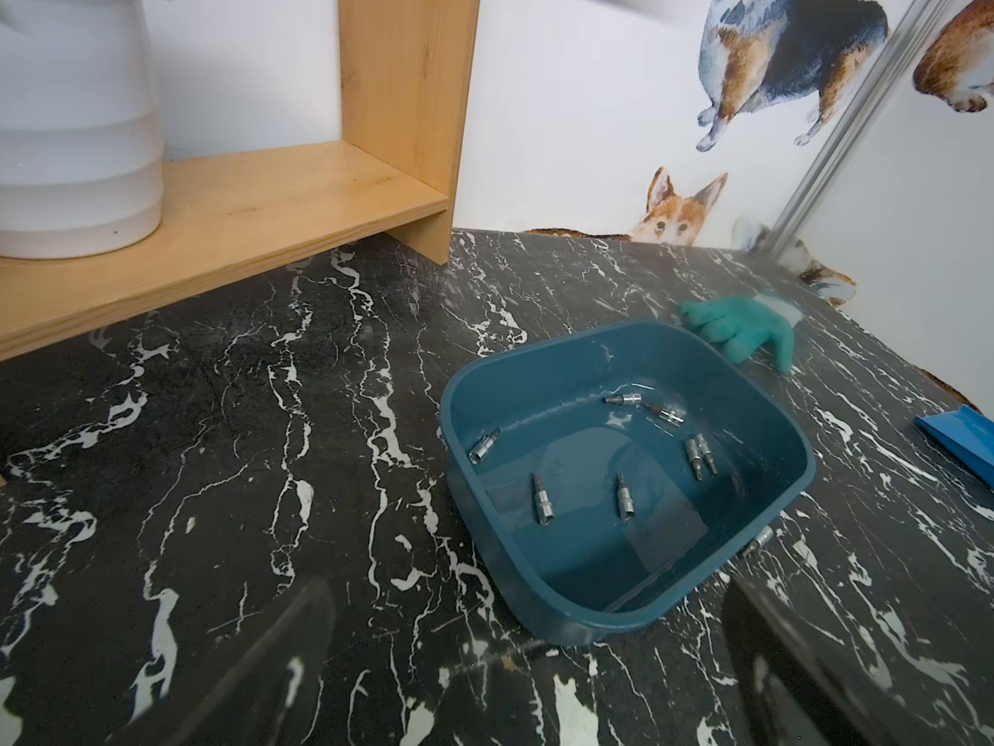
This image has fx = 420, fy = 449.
Is the storage box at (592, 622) less than 0.17 metres from the gripper's fingertips?
A. No
B. Yes
Answer: B. Yes
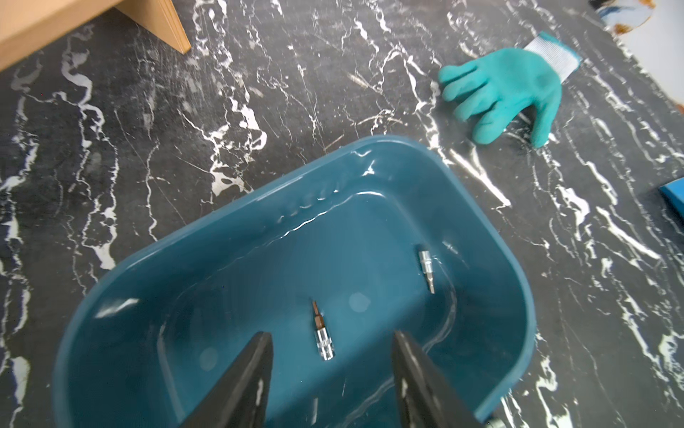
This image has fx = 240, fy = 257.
Is the box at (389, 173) less than 0.06 metres from the gripper's fingertips?
A. No
B. Yes
Answer: A. No
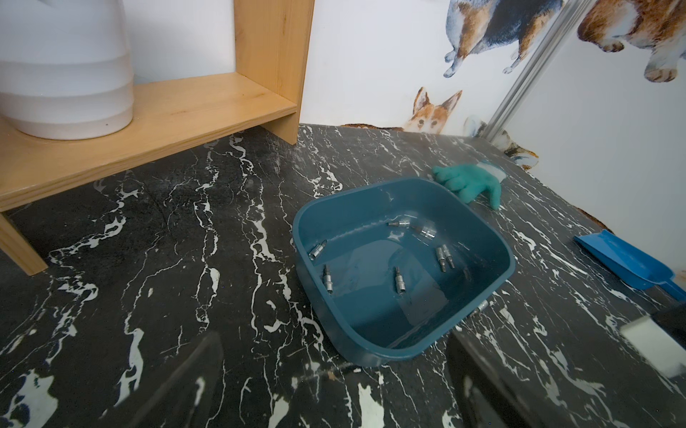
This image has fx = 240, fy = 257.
Is the box at (372, 303) less than 0.1 metres from the gripper's fingertips?
A. Yes
B. No
Answer: B. No
